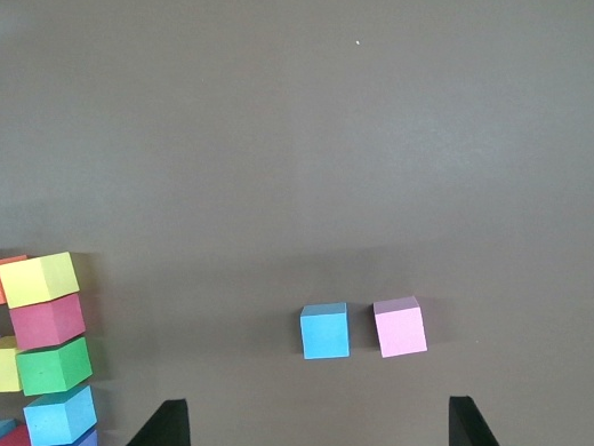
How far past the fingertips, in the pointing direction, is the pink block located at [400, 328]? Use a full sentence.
The approach depth from the fingertips to the pink block located at [400, 328] is about 16.2 in.
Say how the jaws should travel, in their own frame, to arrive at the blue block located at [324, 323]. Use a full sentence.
It's 0.7 in left, 3.7 in down and 16.4 in forward in the gripper's frame.
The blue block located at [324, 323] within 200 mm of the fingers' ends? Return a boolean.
false
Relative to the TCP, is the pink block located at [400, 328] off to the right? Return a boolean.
true
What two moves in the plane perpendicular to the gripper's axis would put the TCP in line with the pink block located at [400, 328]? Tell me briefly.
It's 3.2 in right and 3.9 in down.
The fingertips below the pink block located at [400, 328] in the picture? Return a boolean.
True.
